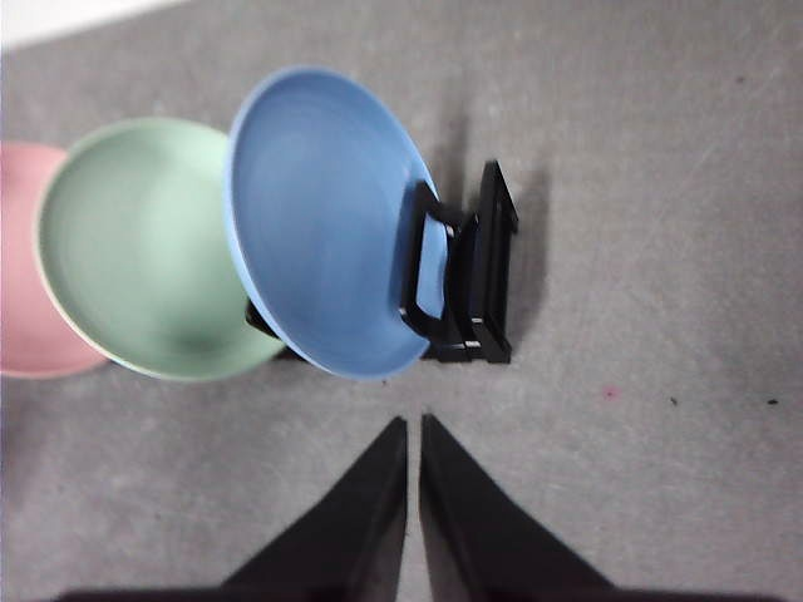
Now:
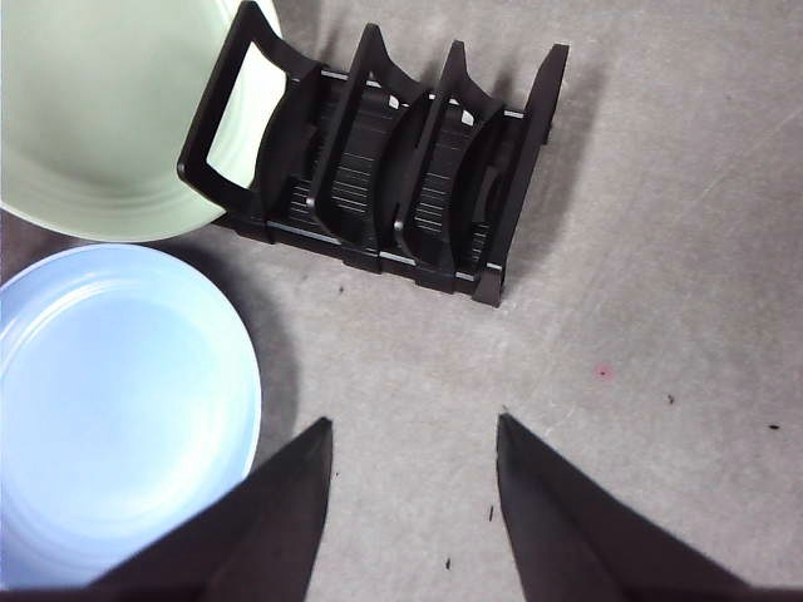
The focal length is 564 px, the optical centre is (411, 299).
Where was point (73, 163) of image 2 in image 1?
[178, 332]
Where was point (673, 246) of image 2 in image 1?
[638, 278]
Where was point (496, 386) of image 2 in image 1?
[523, 428]
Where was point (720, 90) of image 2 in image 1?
[641, 156]
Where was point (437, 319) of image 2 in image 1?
[463, 385]
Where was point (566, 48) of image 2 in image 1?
[494, 160]
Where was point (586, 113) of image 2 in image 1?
[542, 203]
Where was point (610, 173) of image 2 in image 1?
[572, 239]
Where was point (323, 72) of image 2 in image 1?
hidden
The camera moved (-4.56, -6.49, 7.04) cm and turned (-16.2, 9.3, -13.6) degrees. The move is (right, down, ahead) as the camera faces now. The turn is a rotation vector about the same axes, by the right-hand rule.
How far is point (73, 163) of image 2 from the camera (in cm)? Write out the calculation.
In image 1: (178, 332)
Lens distortion: small
Corrected for the turn = (178, 332) rotated by (16.2, -9.3, 13.6) degrees = (69, 91)
Parallax in y = 91 - 163 = -72 px
Pixels from centre = 91 - 299 = -208 px
Depth = (focal length × move down - pixels from centre × move ahead) / parallax = (564 × (-6.49) - (-208) × 7.04) / (-72) = (-3660.36 - (-1464.32)) / (-72) = -2196.04 / (-72) = 30.5 cm
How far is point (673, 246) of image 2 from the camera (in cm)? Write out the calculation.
In image 1: (638, 278)
Lens distortion: small
Corrected for the turn = (638, 278) rotated by (16.2, -9.3, 13.6) degrees = (561, 163)
Parallax in x = 561 - 673 = -112 px
Pixels from centre = 561 - 411 = 150 px
Depth = (focal length × move right - pixels from centre × move ahead) / parallax = (564 × (-4.56) - 150 × 7.04) / (-112) = (-2571.84 - 1056) / (-112) = -3627.84 / (-112) = 32.4 cm
